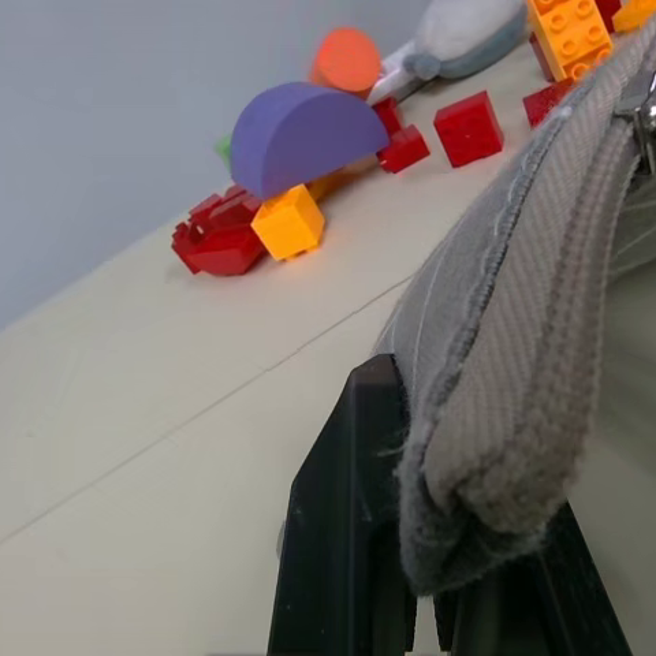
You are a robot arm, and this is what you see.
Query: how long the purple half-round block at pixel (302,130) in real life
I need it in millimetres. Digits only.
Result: 93
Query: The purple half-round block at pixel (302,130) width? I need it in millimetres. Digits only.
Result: 60
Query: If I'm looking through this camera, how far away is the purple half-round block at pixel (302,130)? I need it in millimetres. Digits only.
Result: 325
